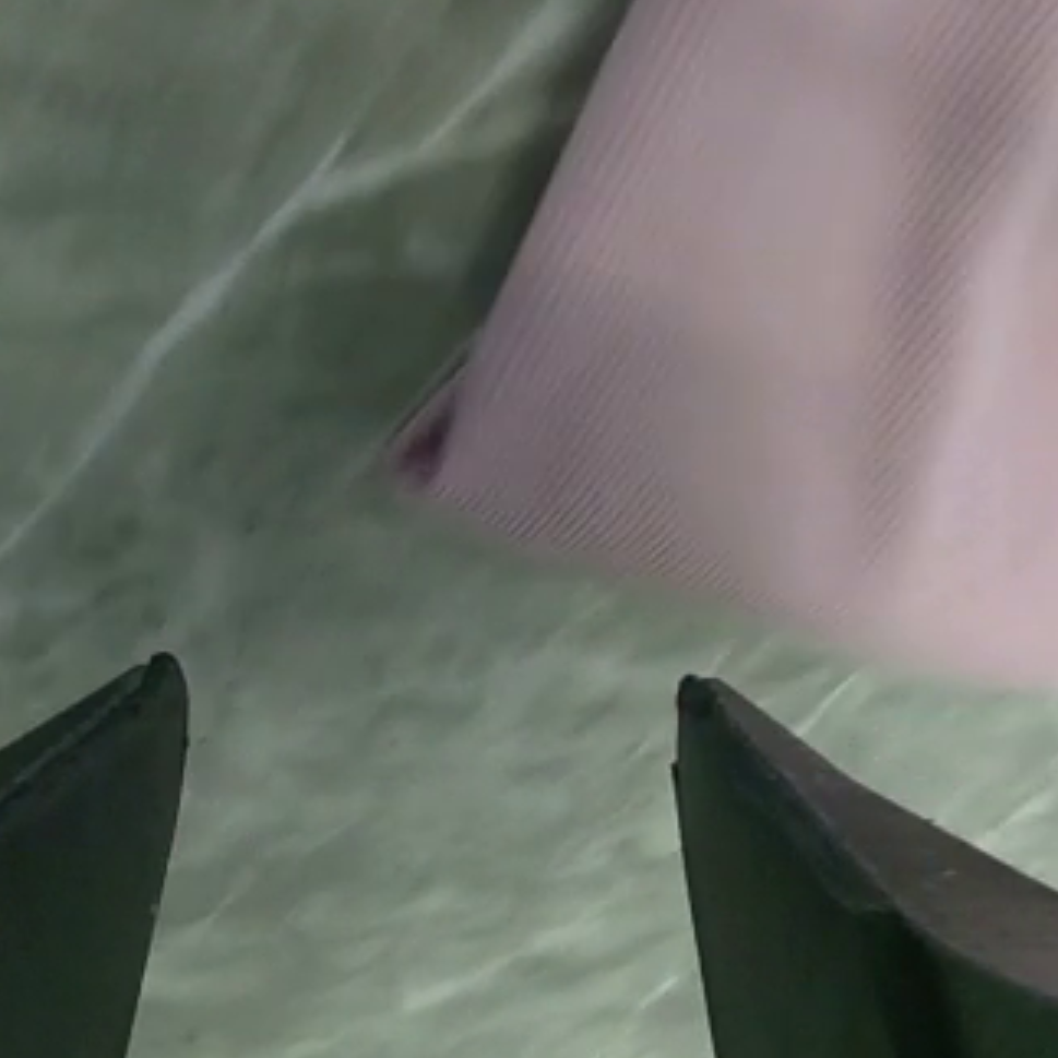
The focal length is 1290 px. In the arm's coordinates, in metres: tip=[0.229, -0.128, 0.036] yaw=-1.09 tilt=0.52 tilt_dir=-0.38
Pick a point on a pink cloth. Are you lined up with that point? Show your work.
Pink cloth: pixel (1017, 293)
Spot straight below the gripper: (346, 567)
Gap right in the picture ≈ 0.086 m
Gap up in the picture ≈ 0.034 m
Picture right, in the arm's axes = (cos(yaw), sin(yaw)) = (cos(-1.09), sin(-1.09)) = (0.462, -0.887)
Picture up, in the arm's axes = (-sin(yaw), cos(yaw)) = (0.887, 0.462)
Move = gap right · picture right + gap up · picture up = 0.086 · (0.462, -0.887) + 0.034 · (0.887, 0.462) = (0.070, -0.061) m
Goal = tip + move = (0.229, -0.128) + (0.070, -0.061) = (0.299, -0.189) m
Length of the move = √(0.070² + (-0.061)²) = 0.093 m
Lined up (within 0.02 m)? 0.093 ≥ 0.02, so no
